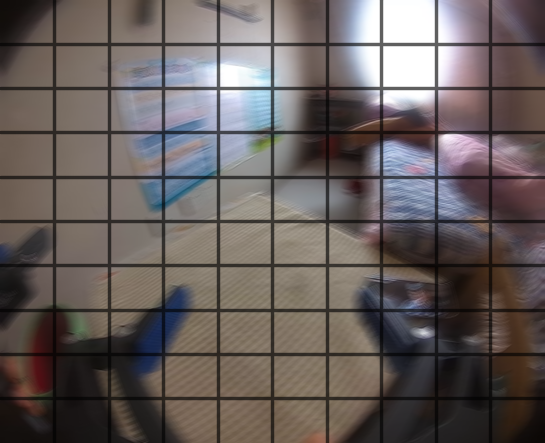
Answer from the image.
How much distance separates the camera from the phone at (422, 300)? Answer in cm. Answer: 25.7 cm
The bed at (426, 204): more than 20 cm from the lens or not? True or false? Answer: true
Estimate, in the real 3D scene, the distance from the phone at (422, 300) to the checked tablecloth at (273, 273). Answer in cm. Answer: 26.2 cm
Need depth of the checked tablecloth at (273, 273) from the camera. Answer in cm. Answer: 36.0 cm
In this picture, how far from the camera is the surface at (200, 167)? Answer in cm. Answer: 89.2 cm
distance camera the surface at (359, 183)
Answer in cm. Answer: 152.7 cm
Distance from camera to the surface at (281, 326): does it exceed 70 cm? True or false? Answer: false
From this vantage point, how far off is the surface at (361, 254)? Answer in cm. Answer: 37.5 cm
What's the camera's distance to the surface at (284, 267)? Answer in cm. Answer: 36.8 cm
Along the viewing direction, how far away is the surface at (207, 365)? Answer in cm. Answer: 22.7 cm
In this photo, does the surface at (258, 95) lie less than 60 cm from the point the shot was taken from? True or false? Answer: false
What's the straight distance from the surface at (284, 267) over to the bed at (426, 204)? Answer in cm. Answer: 36.5 cm
